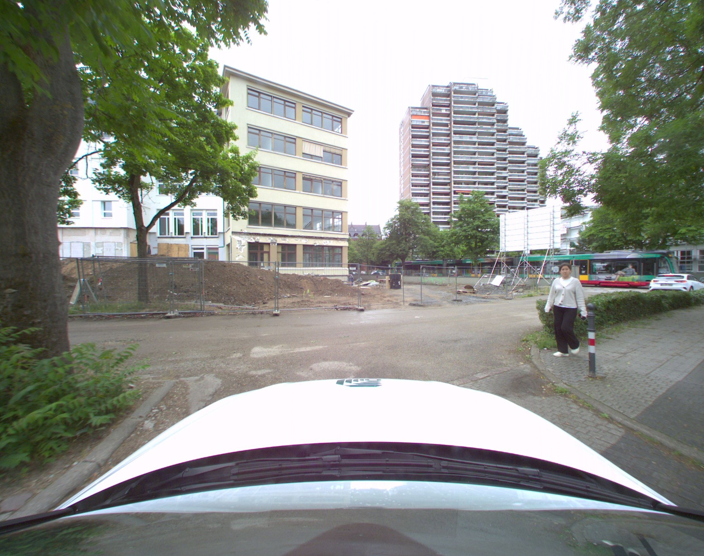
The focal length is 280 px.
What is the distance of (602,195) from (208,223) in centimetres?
3463

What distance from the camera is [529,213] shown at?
2387 cm

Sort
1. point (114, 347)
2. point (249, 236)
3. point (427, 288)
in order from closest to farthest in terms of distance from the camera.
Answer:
1. point (114, 347)
2. point (427, 288)
3. point (249, 236)

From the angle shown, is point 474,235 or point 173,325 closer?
point 173,325

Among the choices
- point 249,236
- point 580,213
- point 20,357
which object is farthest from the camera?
point 249,236

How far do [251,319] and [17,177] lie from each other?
7.26 meters

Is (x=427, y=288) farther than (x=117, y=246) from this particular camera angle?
No

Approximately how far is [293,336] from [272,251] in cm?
2385

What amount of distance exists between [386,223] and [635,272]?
30.9 metres

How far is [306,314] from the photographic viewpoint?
34.8 ft

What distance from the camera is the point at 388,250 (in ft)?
145

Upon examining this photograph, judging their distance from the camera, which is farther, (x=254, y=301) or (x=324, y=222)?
(x=324, y=222)

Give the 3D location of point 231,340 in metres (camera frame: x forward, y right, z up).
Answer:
(6.63, -2.88, -1.46)

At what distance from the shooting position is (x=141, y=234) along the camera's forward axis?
34.3ft

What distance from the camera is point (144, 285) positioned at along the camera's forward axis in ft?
34.5

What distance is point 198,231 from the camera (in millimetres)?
32225

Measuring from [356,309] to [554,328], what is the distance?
764 cm

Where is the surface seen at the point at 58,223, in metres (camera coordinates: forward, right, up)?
(2.95, -3.11, 0.57)

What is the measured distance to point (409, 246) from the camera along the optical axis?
42.7 meters

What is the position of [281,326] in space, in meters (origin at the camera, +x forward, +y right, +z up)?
(8.31, -2.12, -1.44)

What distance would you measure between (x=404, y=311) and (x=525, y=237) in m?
18.7

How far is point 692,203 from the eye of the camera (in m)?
9.24

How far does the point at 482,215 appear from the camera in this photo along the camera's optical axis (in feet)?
103
